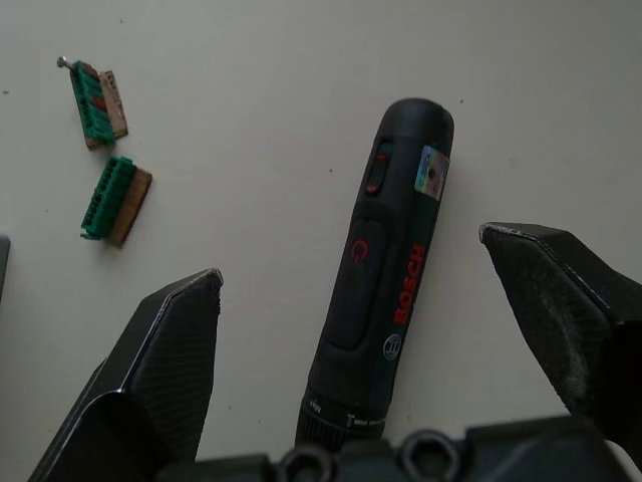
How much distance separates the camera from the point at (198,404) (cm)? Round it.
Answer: roughly 8 centimetres
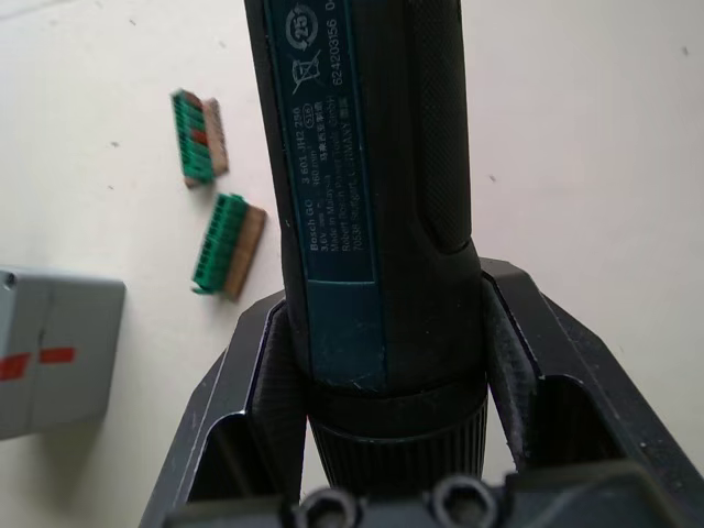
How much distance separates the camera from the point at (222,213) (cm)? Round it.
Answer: roughly 18 centimetres
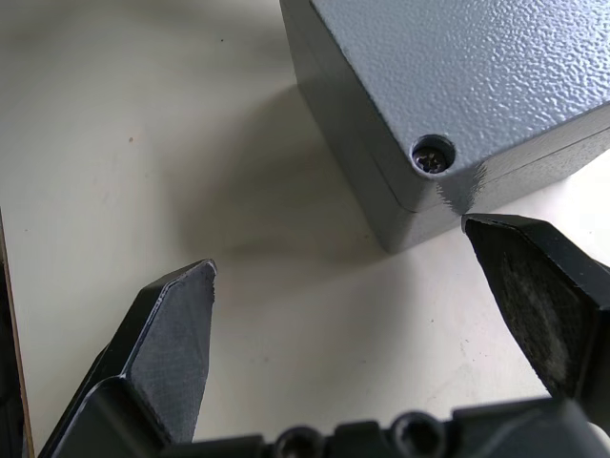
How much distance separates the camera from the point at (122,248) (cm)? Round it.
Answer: roughly 13 centimetres
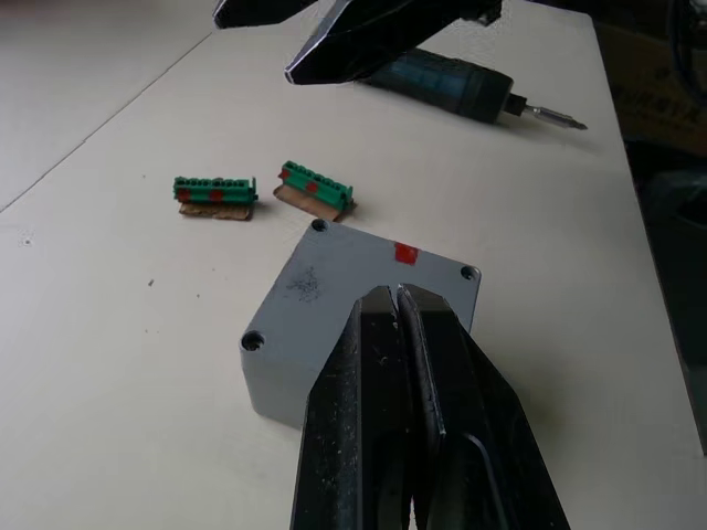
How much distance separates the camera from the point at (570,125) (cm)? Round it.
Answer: roughly 35 centimetres
